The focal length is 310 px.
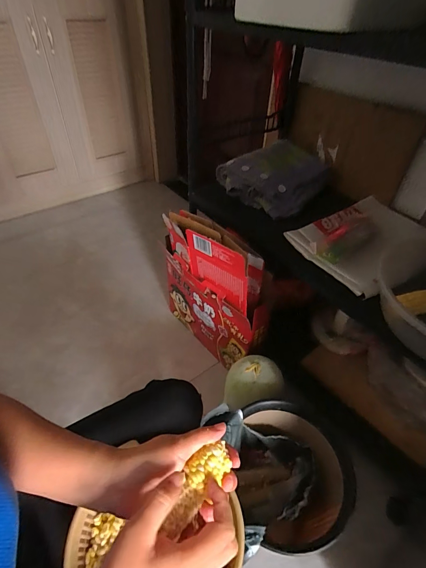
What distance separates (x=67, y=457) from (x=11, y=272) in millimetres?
1365

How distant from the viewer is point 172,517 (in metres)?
0.272

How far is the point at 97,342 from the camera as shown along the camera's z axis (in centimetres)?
112.0

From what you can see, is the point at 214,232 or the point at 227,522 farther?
the point at 214,232

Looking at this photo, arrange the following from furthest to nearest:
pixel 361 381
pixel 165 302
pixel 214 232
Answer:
pixel 165 302 → pixel 361 381 → pixel 214 232

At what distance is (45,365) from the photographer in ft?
3.444

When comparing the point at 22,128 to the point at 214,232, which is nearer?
the point at 214,232

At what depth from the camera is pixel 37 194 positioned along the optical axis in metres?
1.636

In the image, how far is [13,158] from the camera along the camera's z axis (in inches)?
57.86

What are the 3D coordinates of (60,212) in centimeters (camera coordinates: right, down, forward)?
(-83.9, -39.4, 172.5)

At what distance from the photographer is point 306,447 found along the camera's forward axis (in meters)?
0.706

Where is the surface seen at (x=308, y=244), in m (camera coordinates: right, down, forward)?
(0.227, -0.095, 0.742)

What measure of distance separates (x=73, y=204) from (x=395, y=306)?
1710 mm

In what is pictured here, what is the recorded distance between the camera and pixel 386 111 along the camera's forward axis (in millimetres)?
835

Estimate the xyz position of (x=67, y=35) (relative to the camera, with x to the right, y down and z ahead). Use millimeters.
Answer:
(-605, -1033, 1304)

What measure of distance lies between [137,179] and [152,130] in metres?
0.314

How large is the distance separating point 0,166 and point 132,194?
64.3 cm

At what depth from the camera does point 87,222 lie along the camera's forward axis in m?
1.654

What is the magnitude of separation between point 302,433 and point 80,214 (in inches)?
61.50

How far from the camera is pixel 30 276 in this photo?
138.9 centimetres

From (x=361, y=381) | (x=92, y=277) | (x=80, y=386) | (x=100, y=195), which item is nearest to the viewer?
(x=361, y=381)

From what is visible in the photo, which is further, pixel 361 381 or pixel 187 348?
pixel 187 348

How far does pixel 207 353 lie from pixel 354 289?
1.932 feet
